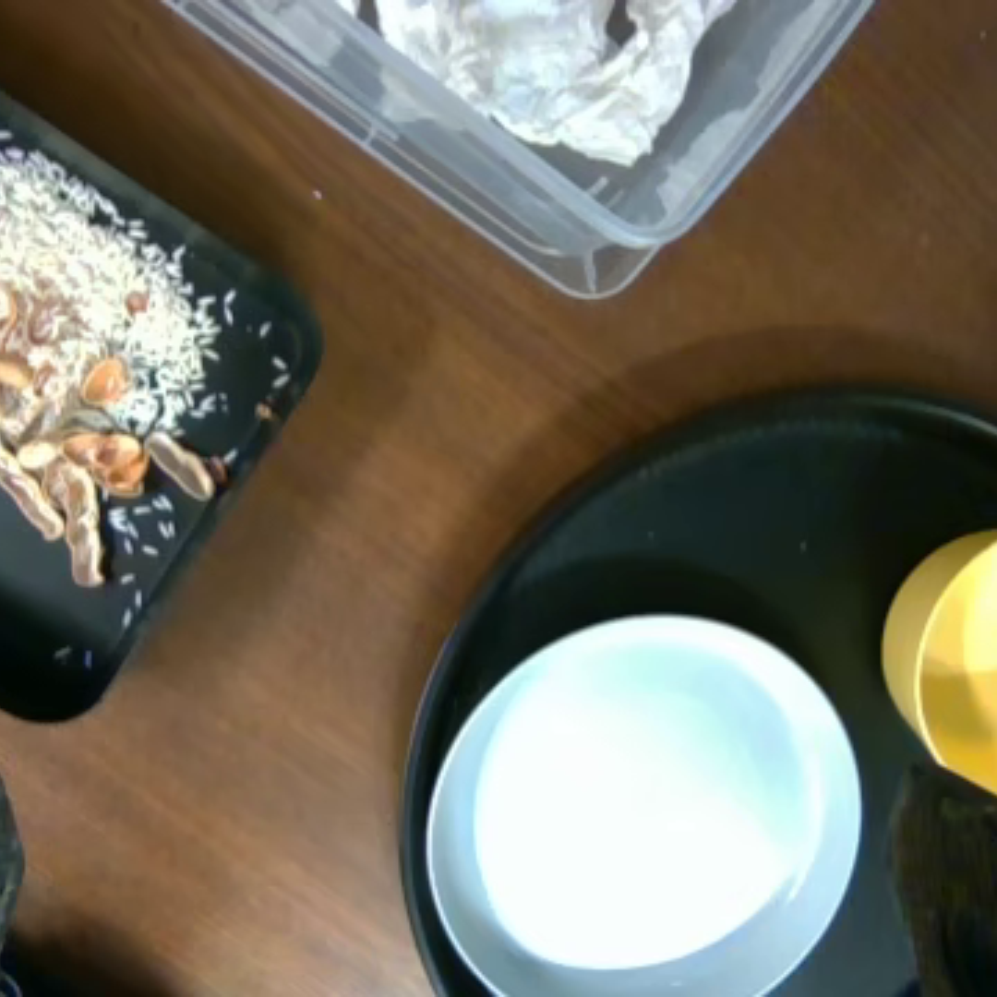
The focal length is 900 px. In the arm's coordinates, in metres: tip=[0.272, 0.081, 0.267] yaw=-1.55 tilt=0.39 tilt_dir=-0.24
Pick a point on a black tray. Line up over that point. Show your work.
Black tray: pixel (757, 524)
Spot straight below the gripper: (390, 526)
Error right in the picture: about 0.157 m
Error up in the picture: about 0.001 m
Picture right, in the arm's axes = (cos(yaw), sin(yaw)) = (cos(-1.55), sin(-1.55)) = (0.021, -1.000)
Picture up, in the arm's axes = (-sin(yaw), cos(yaw)) = (1.000, 0.021)
Move = error right * picture right + error up * picture up = 0.157 * (0.021, -1.000) + 0.001 * (1.000, 0.021) = (0.004, -0.157) m
New position = tip + move = (0.272, 0.081) + (0.004, -0.157) = (0.276, -0.076) m
Length of the move = sqrt(0.004^2 + (-0.157)^2) = 0.157 m
Already lined up (within 0.02 m)? 0.157 >= 0.02, so no
